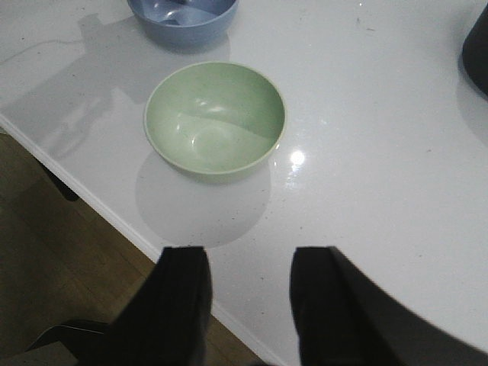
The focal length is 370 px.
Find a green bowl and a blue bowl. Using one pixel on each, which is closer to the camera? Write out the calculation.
Green bowl: at (214, 116), depth ~ 40.8 cm
Blue bowl: at (185, 17), depth ~ 50.6 cm
Depths: 40.8 < 50.6
Answer: green bowl
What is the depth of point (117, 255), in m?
1.12
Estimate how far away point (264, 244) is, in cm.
35.3
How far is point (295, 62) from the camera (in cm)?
47.2
